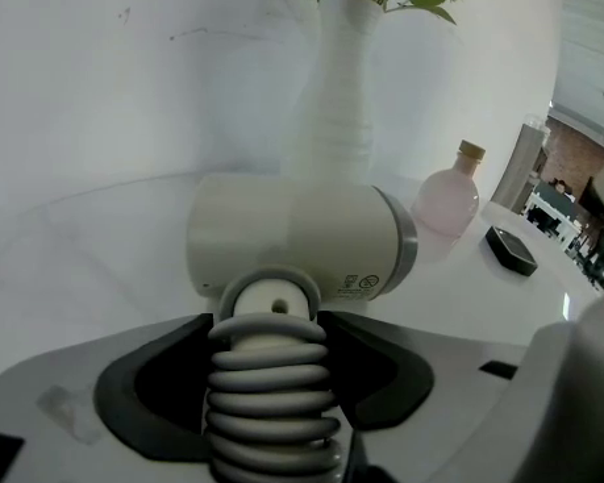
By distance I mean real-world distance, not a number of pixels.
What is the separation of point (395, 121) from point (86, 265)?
48.1 cm

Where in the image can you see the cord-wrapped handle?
(273, 409)

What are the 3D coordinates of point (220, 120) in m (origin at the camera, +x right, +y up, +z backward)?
(-0.100, 0.154, -0.210)

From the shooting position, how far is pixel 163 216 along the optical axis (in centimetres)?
15.9

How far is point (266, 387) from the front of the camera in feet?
0.231

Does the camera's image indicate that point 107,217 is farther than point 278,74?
No

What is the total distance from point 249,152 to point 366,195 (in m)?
0.204

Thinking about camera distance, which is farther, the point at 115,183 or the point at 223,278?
the point at 115,183

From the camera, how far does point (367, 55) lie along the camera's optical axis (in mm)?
131

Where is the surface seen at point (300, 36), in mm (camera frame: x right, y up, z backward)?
(11, 258, -179)

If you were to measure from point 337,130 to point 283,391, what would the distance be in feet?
0.592

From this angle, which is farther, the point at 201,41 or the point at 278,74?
the point at 278,74

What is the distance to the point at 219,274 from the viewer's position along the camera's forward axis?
0.094 m

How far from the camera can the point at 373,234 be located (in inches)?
3.49

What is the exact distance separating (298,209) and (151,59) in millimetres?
241

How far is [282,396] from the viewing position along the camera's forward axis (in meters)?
0.071

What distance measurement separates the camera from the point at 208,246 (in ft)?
0.242

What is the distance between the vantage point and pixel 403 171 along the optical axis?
424 millimetres
